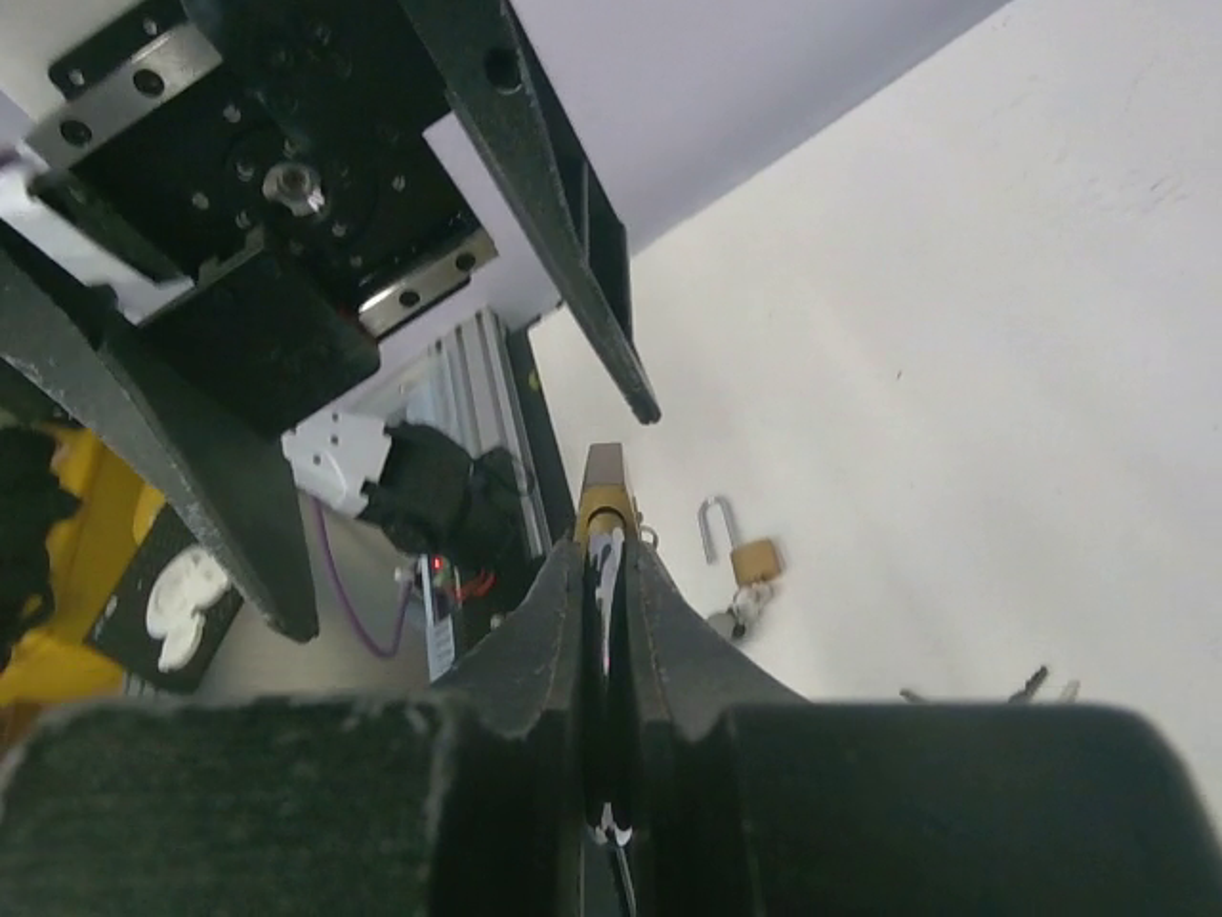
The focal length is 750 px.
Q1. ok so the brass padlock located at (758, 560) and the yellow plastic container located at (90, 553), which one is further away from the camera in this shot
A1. yellow plastic container

